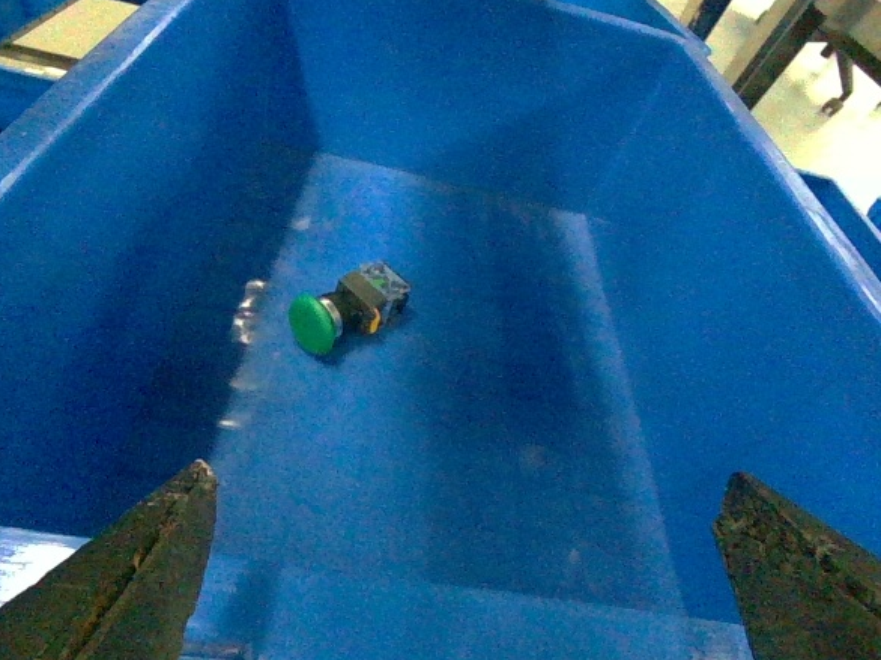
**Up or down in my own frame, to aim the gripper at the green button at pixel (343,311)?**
down

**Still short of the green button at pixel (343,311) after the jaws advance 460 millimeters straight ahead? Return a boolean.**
false

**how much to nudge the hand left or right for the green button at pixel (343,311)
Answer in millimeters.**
55 left

